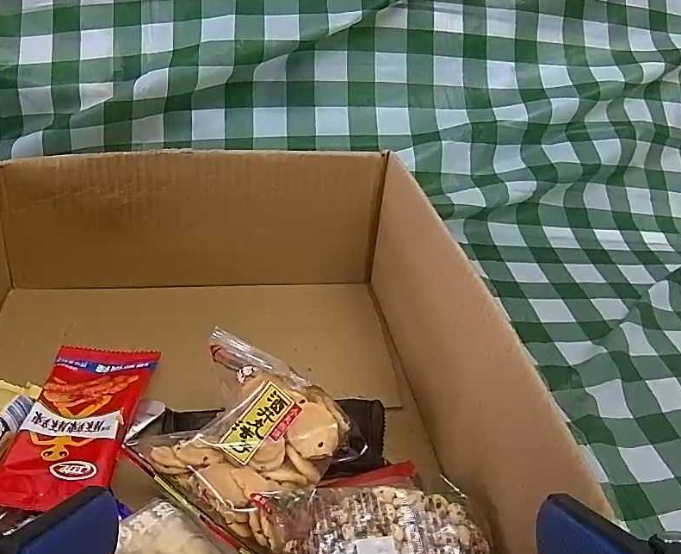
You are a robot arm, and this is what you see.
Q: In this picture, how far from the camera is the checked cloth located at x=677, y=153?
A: 69.9 cm
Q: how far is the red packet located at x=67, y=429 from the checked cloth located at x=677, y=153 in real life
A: 71.6 cm
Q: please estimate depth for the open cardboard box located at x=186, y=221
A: 43.0 cm
